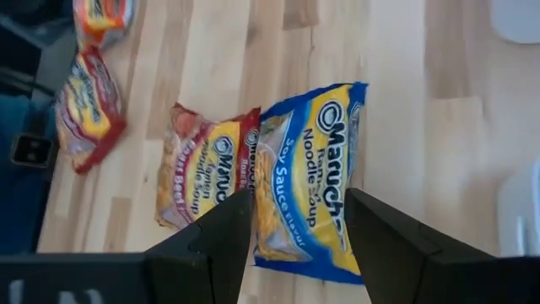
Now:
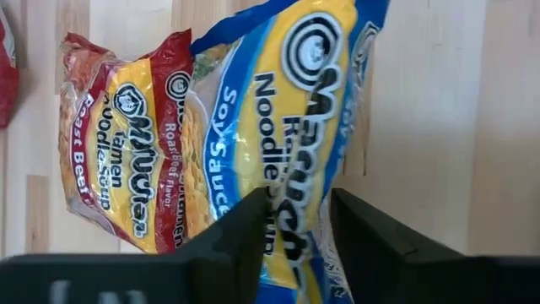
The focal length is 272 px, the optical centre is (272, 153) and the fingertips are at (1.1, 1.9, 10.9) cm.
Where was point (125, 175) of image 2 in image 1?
[212, 191]
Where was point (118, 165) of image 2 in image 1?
[209, 184]
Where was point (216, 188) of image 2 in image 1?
[278, 193]
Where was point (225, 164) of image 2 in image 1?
[286, 178]
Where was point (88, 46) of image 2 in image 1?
[187, 110]
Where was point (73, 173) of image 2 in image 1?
[172, 190]
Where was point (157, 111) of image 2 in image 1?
[238, 151]
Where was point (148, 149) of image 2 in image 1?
[226, 175]
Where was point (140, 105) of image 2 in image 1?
[230, 147]
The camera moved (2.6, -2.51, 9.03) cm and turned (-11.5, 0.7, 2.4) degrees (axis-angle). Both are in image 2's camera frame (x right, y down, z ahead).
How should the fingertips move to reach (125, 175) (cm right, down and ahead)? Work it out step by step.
In image 1: (212, 191)
Lens distortion: small
With the camera's turn undone = (212, 191) rotated by (11.5, -0.7, -2.4) degrees = (210, 139)
Shift in x = 210 - 125 = 85 px
Pixels from centre = 210 - 272 = -62 px
Depth = (focal length × move right - pixels from centre × move ahead) / shift = (272 × 2.6 - (-62) × 9.03) / 85 = (707.2 - (-559.86)) / 85 = 1267.06 / 85 = 14.9 cm
Right of the camera = (x - centre x) × depth / focal length = (125 - 272) × 14.9 / 272 = -8.1 cm
Down from the camera = (y - centre y) × depth / focal length = (175 - 153) × 14.9 / 272 = 1.2 cm
From the fingertips = (right, down, depth) - fingertips = (-8.1, 1.2, 14.9) - (1.1, 1.9, 10.9) = (-9.2, -0.7, 4.0) cm
If I closed now, would that point be between the fingertips? no
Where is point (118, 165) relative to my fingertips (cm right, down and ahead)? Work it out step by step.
In image 1: (209, 184)
Lens distortion: small
With the camera's turn undone = (209, 184) rotated by (11.5, -0.7, -2.4) degrees = (206, 132)
Shift in x = 206 - 118 = 88 px
Pixels from centre = 206 - 272 = -66 px
Depth = (focal length × move right - pixels from centre × move ahead) / shift = (272 × 2.6 - (-66) × 9.03) / 88 = (707.2 - (-595.98)) / 88 = 1303.18 / 88 = 14.8 cm
Right of the camera = (x - centre x) × depth / focal length = (118 - 272) × 14.8 / 272 = -8.4 cm
Down from the camera = (y - centre y) × depth / focal length = (165 - 153) × 14.8 / 272 = 0.7 cm
From the fingertips = (right, down, depth) - fingertips = (-8.4, 0.7, 14.8) - (1.1, 1.9, 10.9) = (-9.5, -1.2, 3.9) cm
If I closed now, would that point be between the fingertips? no
